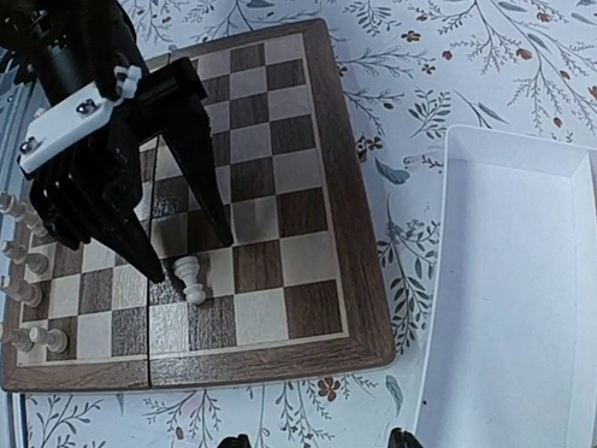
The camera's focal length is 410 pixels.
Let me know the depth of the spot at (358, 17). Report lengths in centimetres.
Approx. 36.1 centimetres.
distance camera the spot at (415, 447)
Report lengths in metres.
Approx. 0.079 metres.
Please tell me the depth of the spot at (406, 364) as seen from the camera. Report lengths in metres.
Approx. 0.225 metres.
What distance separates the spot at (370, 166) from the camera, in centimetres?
Approx. 28.6 centimetres.
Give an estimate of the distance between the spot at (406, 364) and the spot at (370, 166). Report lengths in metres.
Approx. 0.137 metres.
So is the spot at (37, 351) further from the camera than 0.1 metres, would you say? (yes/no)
Yes.
